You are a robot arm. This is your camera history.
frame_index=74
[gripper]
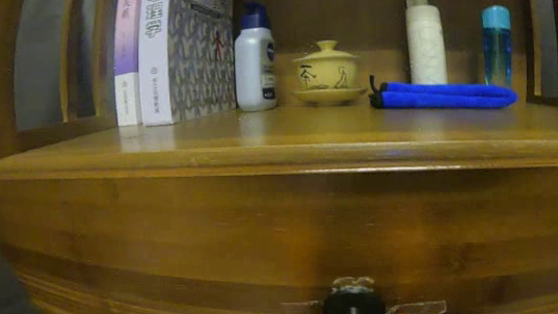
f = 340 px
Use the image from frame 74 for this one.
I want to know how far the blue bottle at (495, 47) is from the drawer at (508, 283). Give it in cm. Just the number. 32.6
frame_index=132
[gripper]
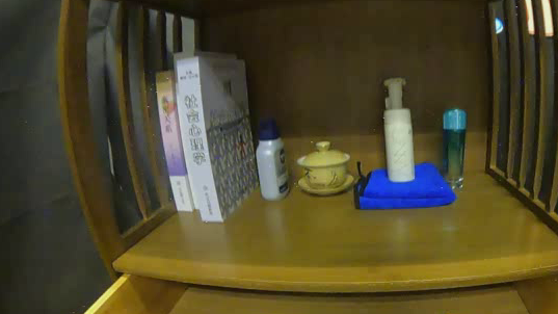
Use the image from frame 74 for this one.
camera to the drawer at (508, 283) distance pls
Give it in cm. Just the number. 12.1
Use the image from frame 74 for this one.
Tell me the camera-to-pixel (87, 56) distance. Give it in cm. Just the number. 31.0
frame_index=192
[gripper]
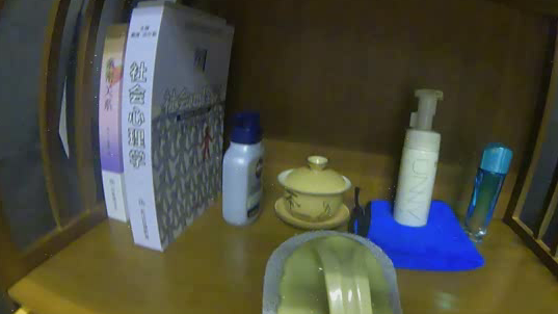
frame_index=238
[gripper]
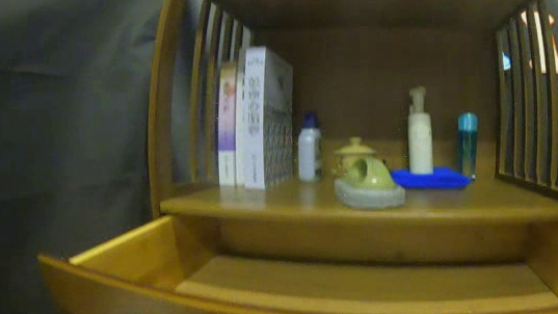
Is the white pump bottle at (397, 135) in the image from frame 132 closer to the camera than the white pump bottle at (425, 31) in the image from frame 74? Nope.
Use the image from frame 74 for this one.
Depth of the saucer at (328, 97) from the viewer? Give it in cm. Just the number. 35.4
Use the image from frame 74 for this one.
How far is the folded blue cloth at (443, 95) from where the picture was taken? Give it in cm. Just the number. 28.2
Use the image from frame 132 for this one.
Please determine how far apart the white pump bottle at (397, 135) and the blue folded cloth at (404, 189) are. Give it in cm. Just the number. 10.3
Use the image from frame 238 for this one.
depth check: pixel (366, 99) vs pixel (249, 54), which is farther pixel (366, 99)
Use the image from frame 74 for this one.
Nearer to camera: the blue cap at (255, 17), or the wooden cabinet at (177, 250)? wooden cabinet
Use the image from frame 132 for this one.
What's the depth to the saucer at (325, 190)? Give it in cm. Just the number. 50.4
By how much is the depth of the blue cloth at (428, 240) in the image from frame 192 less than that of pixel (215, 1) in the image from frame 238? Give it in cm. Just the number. 22.2
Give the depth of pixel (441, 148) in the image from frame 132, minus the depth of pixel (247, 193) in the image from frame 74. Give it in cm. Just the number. 42.4
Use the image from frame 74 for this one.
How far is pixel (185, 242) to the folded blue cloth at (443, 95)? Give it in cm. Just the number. 25.9
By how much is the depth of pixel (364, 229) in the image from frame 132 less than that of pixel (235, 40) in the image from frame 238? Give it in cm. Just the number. 26.1
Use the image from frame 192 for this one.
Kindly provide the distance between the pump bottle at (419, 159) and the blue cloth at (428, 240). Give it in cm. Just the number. 10.5
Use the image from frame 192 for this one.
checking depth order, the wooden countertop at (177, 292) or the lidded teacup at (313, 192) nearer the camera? wooden countertop
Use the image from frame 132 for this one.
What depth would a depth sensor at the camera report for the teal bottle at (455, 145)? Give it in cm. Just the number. 46.1
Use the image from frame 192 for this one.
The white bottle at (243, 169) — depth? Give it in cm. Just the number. 34.7
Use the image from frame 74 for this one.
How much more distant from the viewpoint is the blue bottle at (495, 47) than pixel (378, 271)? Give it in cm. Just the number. 18.5
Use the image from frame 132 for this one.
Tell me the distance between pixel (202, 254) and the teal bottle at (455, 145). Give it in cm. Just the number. 39.4
